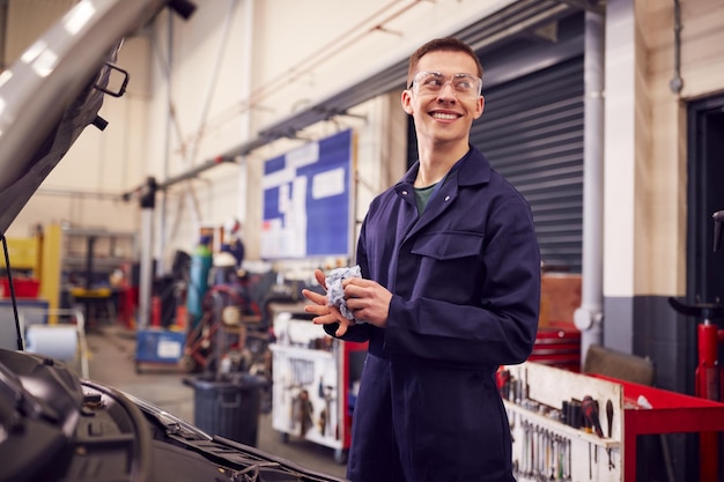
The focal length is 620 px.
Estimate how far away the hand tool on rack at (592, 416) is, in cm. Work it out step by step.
Opposite edges: (589, 395), (596, 434)
Physical span ≈ 15.0 cm
Apparent span = √((596 - 589)² + (434 - 395)²) = 40 px
Depth = focal length × physical span / apparent span = 620 × 15.0 / 40 = 232.5 cm
